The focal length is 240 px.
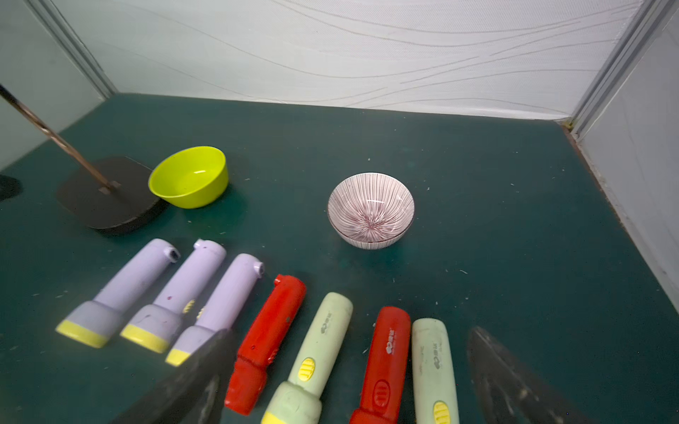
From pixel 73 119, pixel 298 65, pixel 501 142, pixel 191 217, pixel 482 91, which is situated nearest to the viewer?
pixel 191 217

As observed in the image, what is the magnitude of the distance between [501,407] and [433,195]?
0.342 m

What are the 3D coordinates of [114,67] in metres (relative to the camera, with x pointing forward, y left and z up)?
(0.661, 0.653, 0.363)

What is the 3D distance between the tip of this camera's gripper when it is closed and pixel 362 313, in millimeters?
201

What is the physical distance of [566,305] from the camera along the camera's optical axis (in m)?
0.281

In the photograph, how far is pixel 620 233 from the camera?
33.9 centimetres

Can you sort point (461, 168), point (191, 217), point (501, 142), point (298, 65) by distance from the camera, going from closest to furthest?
point (191, 217) < point (461, 168) < point (501, 142) < point (298, 65)

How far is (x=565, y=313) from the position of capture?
275mm

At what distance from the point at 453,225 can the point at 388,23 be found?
0.394 meters

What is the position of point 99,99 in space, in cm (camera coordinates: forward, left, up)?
(66.9, 70.2, 28.4)

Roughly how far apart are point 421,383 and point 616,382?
20.3 cm

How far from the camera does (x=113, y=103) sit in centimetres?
62.7

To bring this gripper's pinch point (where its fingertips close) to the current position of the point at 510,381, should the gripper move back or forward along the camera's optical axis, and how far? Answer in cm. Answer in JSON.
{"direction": "back", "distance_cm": 2.7}

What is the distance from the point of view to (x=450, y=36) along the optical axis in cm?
46.6

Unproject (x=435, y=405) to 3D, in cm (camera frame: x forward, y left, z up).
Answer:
(19.8, -7.3, -15.5)

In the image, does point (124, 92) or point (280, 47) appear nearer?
point (280, 47)

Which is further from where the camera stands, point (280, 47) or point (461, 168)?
point (280, 47)

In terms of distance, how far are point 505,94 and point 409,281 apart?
46.0cm

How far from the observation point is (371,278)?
0.310 m

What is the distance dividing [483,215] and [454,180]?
0.248ft

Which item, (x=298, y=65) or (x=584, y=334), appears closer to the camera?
(x=584, y=334)

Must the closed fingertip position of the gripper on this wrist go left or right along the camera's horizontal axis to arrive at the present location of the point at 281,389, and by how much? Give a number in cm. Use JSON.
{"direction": "left", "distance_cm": 5.9}

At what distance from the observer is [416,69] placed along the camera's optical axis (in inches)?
20.42

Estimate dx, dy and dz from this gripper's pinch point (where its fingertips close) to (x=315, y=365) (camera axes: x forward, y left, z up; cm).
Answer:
(12.6, 3.1, -8.7)

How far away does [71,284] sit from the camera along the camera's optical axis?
0.322m

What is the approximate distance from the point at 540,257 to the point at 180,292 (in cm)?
46.1

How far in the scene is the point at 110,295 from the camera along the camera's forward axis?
28.3cm
